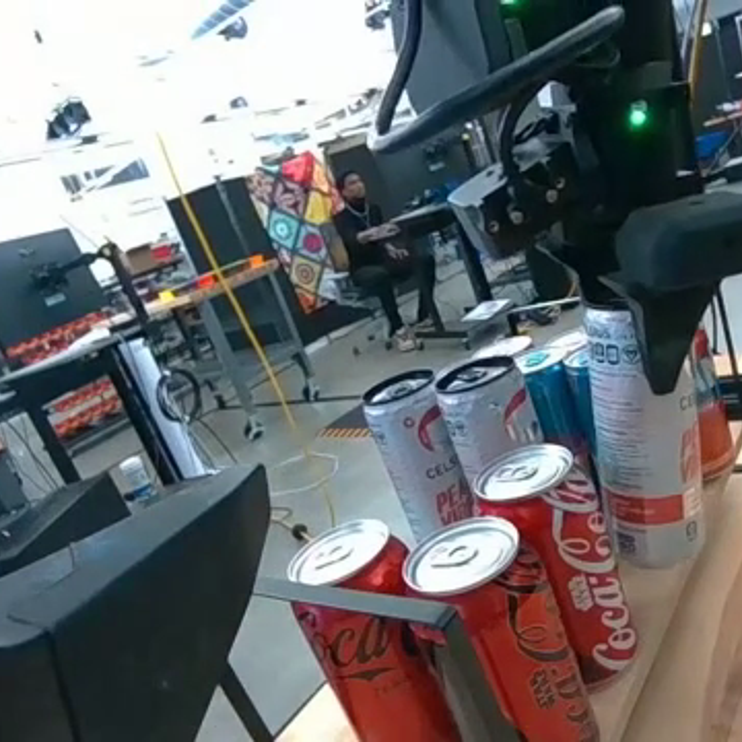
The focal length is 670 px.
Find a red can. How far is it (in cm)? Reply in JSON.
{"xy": [536, 491], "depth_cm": 32.7}
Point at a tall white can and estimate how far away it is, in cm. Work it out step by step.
Position in the image: (646, 423)
Edges: (598, 440), (697, 432)
Span in the image = sqrt((697 - 598)^2 + (440 - 432)^2) = 99 px
Actual span: about 5.3 cm
Distance from the camera = focal length * actual span / span in the image = 670 * 5.3 / 99 = 35.9 cm
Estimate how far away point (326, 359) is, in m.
5.347
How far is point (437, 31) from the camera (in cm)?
26.3
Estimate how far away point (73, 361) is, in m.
2.911
